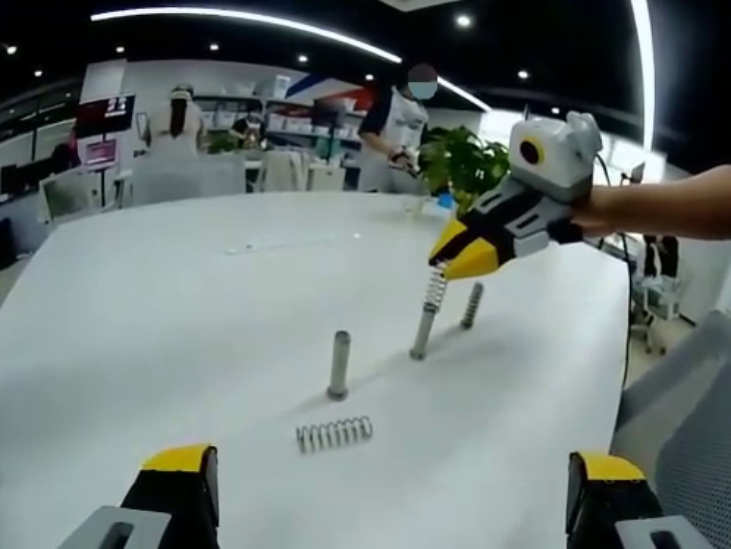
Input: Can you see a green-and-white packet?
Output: No.
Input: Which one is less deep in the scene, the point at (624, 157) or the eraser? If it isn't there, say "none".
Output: none
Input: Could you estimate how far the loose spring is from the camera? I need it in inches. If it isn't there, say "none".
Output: 8 inches.
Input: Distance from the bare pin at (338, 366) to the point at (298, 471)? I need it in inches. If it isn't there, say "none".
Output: 3 inches.
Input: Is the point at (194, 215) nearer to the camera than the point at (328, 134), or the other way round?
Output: The point at (194, 215).
